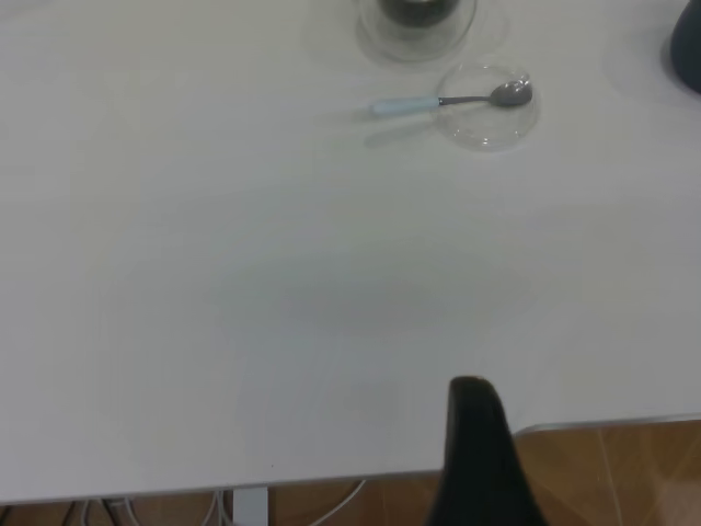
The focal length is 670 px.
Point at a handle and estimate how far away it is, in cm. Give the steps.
Location: (395, 106)
Opposite edges: (370, 109), (439, 103)
Size in the image = sqrt((439 - 370)^2 + (109 - 103)^2) = 69 px
Physical size ≈ 5.9 cm
Distance = focal length * physical size / size in the image = 670 * 5.9 / 69 = 57.3 cm
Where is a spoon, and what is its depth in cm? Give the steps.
Location: (512, 93)
Opposite edges: (374, 114), (531, 90)
Size in the image = sqrt((531 - 374)^2 + (114 - 90)^2) = 159 px
Physical size ≈ 13.5 cm
Distance = focal length * physical size / size in the image = 670 * 13.5 / 159 = 56.9 cm
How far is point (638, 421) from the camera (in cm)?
46.5
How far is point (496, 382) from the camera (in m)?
0.48
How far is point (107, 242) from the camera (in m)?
0.53
